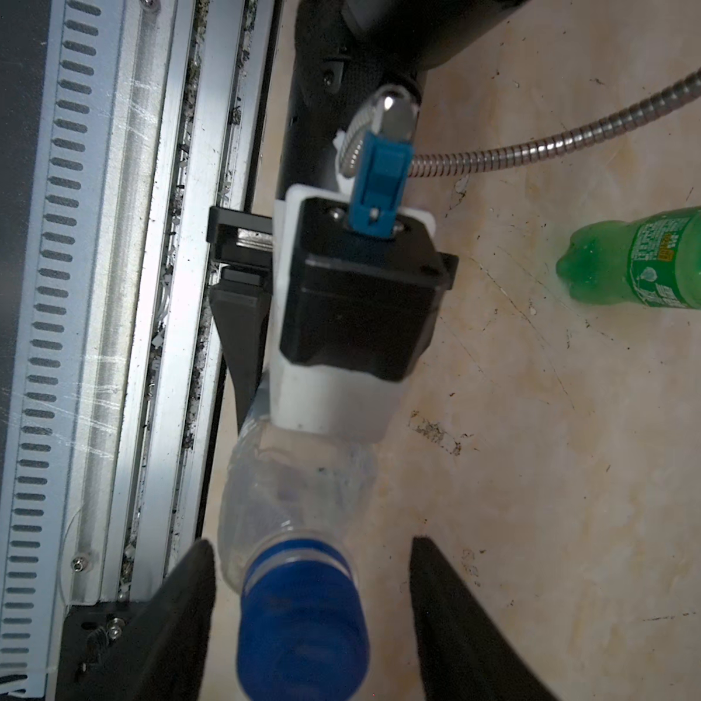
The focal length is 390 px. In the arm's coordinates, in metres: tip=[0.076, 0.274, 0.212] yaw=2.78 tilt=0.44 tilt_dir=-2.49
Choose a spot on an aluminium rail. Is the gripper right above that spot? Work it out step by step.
Aluminium rail: at (126, 303)
Spot straight below the gripper: (250, 389)
Offset right in the image: about -0.084 m
Offset up in the image: about 0.059 m
Image right, in the arm's axes = (cos(yaw), sin(yaw)) = (cos(2.78), sin(2.78)) = (-0.935, 0.354)
Image up, in the arm's axes = (-sin(yaw), cos(yaw)) = (-0.354, -0.935)
Move = offset right * image right + offset up * image up = -0.084 * (-0.935, 0.354) + 0.059 * (-0.354, -0.935) = (0.058, -0.085) m
Target = tip + move = (0.076, 0.274) + (0.058, -0.085) = (0.134, 0.189) m
Length of the move = sqrt(0.058^2 + (-0.085)^2) = 0.103 m
Lined up (within 0.02 m)? 0.103 >= 0.02, so no
